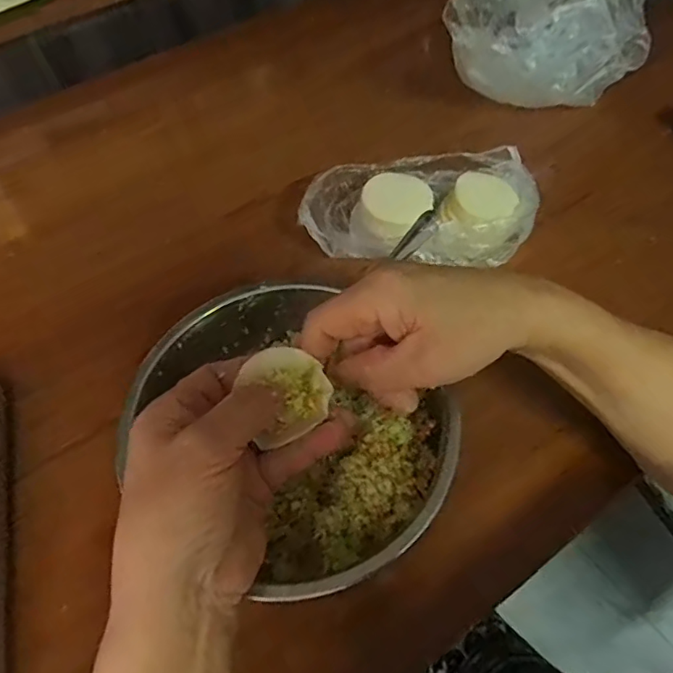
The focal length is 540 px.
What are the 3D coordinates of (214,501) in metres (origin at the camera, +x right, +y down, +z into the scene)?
(-0.051, 0.068, 0.231)

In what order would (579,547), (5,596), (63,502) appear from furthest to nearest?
(579,547) > (63,502) > (5,596)

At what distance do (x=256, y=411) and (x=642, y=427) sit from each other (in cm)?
22.5

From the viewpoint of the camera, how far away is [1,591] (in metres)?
0.34

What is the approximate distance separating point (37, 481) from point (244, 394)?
224 mm

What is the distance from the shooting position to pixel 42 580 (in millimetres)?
345

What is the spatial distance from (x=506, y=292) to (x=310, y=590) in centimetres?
17.5

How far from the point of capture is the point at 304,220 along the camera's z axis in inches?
18.22

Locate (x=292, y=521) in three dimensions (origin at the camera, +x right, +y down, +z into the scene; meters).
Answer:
(-0.025, 0.102, 0.312)

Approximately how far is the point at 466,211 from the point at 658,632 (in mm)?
1024

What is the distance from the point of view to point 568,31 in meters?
0.57

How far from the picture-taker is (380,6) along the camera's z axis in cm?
99.0

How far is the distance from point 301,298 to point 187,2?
2.322ft

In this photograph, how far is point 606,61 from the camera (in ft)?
1.93

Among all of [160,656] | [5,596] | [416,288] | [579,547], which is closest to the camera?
[160,656]

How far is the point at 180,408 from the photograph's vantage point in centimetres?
26.3

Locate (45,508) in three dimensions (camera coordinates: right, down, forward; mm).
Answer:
(-198, 116, 372)

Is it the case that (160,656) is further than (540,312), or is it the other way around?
(540,312)

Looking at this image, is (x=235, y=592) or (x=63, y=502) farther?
(x=63, y=502)

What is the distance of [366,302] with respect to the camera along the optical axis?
27.2 centimetres

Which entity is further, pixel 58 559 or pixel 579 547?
pixel 579 547

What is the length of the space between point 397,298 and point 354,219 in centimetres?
21.1

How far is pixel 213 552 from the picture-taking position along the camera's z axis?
0.750 ft
